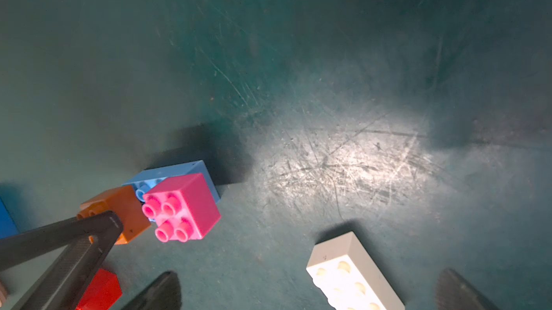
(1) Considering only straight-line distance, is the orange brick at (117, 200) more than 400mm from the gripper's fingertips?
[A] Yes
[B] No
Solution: B
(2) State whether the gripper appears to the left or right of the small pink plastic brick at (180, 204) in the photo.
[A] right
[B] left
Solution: A
